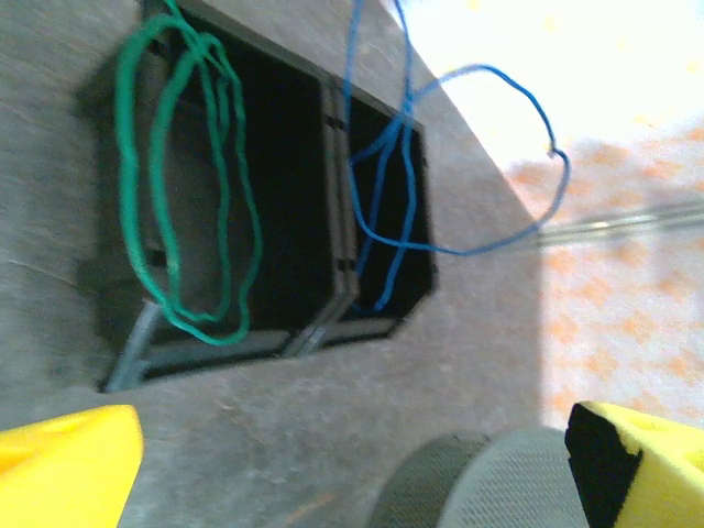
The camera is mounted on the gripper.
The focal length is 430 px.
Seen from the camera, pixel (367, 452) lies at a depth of 38.2 cm.
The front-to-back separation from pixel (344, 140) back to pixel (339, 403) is 8.7 cm.
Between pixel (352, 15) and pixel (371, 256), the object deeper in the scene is pixel (352, 15).
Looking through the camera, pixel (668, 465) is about 6.5 cm away.
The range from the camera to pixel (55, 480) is 7.0 cm.
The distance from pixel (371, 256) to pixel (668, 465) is 32.1 cm.
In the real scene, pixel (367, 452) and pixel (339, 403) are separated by 6.0 cm, point to point.
